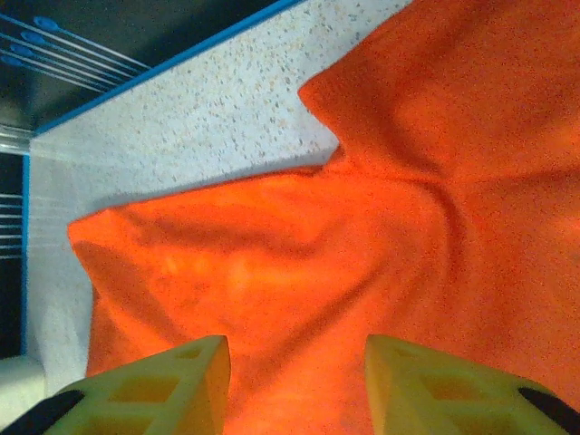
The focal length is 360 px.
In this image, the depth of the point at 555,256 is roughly 14.4 centimeters.
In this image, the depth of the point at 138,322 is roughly 34.4 centimeters.
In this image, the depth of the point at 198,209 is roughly 29.0 centimeters.
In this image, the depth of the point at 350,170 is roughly 19.3 centimeters.
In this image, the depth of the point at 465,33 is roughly 16.5 centimeters.
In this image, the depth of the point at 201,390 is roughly 6.9 centimeters.
